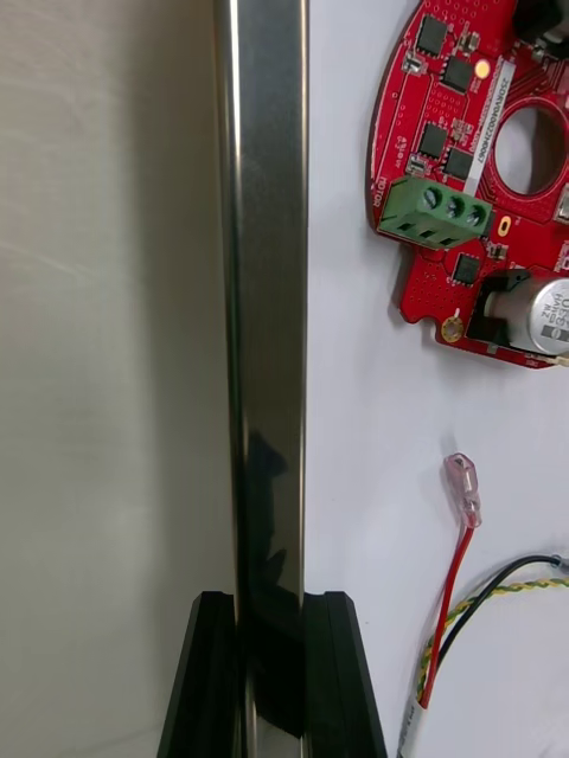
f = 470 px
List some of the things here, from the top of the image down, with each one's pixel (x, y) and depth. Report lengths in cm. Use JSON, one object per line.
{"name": "red circuit board", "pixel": [442, 286], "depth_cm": 13.3}
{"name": "cable with colored wires", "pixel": [472, 604], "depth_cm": 17.6}

